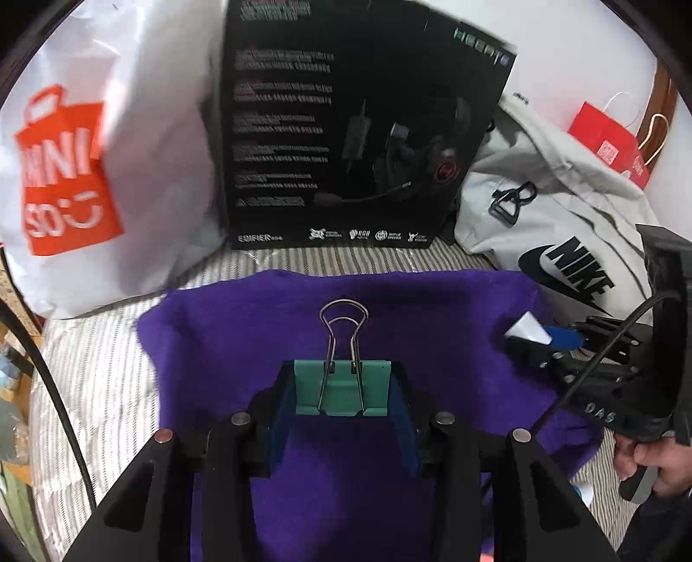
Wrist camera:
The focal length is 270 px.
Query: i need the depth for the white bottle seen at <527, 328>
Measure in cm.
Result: around 16.6 cm
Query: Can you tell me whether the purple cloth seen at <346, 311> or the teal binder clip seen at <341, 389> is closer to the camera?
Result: the teal binder clip
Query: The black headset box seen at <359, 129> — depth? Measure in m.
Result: around 0.160 m
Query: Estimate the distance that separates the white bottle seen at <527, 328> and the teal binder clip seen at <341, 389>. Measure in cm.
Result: around 15.3 cm
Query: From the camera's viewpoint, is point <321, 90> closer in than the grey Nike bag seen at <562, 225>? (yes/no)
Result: yes
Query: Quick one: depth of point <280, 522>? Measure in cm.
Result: around 11.4 cm
